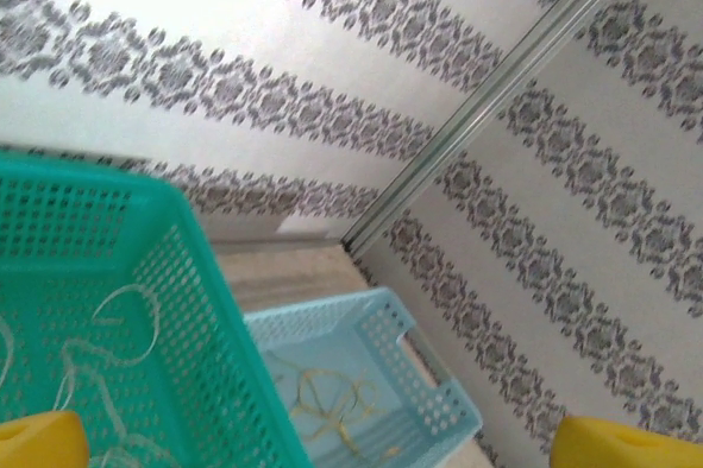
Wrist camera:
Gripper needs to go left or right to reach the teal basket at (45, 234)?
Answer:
left
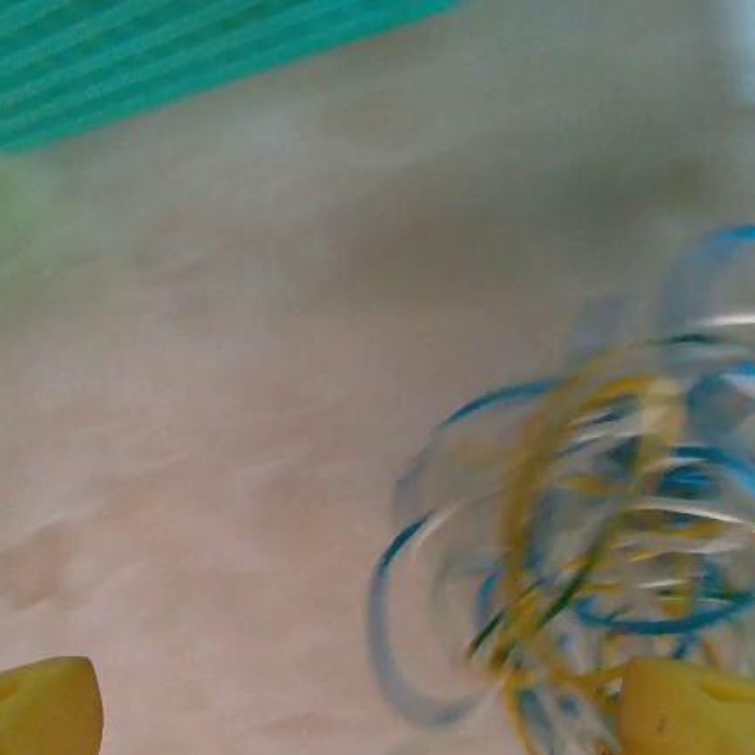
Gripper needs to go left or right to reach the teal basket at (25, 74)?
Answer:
left
